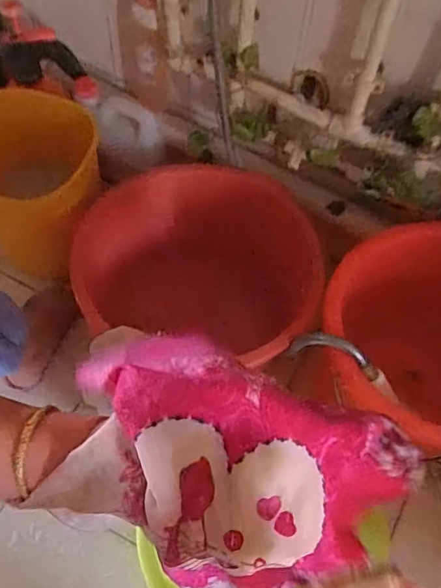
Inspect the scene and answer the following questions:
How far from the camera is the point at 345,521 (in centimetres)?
35.1

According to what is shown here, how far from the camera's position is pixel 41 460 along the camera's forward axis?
1.009ft

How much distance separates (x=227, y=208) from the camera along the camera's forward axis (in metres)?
0.881

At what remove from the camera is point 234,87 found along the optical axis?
0.819 metres

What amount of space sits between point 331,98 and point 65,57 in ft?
1.470

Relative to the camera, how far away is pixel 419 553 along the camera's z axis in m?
0.722

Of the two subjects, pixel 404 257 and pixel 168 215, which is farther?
pixel 168 215

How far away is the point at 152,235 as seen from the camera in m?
0.903

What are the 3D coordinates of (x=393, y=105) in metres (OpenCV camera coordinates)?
(0.229, -0.235, 0.749)

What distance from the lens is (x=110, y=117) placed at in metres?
0.930

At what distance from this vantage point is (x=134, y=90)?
3.224 feet

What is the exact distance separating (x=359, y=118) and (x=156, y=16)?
0.333 meters

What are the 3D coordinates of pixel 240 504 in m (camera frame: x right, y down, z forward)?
(0.013, 0.139, 0.306)

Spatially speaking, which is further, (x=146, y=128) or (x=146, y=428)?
(x=146, y=128)

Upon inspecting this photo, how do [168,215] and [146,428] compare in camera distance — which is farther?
[168,215]

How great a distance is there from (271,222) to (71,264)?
349 mm

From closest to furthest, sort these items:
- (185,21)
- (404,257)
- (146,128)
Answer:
(404,257)
(185,21)
(146,128)

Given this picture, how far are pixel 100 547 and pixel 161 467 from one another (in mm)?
533

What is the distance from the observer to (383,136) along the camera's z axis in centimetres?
76.2

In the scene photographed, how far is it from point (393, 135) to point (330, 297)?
23.4 centimetres

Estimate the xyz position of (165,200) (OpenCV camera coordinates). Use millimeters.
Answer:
(-91, -137, 867)

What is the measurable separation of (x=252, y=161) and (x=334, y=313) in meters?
0.337

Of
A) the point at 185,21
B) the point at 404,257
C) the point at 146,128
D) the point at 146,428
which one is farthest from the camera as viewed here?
the point at 146,128
